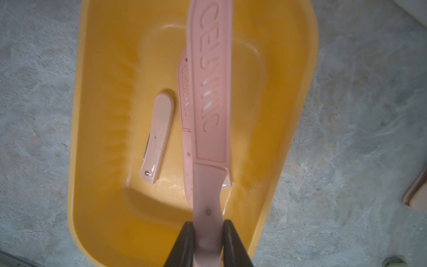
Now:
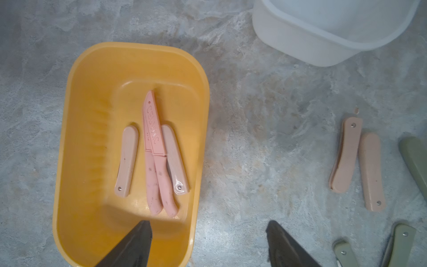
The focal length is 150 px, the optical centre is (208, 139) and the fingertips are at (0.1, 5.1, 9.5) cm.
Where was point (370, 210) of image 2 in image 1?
out of view
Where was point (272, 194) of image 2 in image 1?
[330, 200]
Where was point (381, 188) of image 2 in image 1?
out of view
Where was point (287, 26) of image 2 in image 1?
out of view
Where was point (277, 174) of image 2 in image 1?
[343, 179]
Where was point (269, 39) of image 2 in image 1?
out of view
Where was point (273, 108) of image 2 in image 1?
[362, 93]
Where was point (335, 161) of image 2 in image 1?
[420, 173]
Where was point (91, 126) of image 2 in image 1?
[112, 87]
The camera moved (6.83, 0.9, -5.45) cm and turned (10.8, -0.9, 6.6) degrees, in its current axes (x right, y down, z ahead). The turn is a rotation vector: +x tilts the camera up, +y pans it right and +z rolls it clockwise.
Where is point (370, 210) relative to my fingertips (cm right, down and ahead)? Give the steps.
Same point in image 1: out of view, so can't triangulate
Depth ≈ 20.6 cm
Right of the camera ≈ 22.4 cm
Down from the camera ≈ 9.0 cm
From the fingertips = (right, down, depth) - fingertips = (22.4, 9.0, 20.6) - (0.1, 5.1, 9.5) = (22.3, 3.9, 11.1) cm
Is that point where the fingertips would close? no
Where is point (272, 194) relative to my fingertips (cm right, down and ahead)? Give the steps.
Same point in image 1: (330, 200)
Lens distortion: small
Without the rotation = (330, 200) rotated by (-10.8, 0.9, -6.6) degrees = (354, 220)
Disparity in x = 354 - 272 = 82 px
Pixels from centre = 354 - 208 = 146 px
Depth = (focal length · move right - pixels from centre · move ahead) / disparity = (150 · 6.83 - 146 · (-5.45)) / 82 = (1024.5 - (-795.7)) / 82 = 1820.2 / 82 = 22.2 cm
Right of the camera ≈ 9.5 cm
Down from the camera ≈ 7.6 cm
From the fingertips = (right, down, depth) - fingertips = (9.5, 7.6, 22.2) - (0.1, 5.1, 9.5) = (9.4, 2.5, 12.7) cm
Is that point where the fingertips would close? no
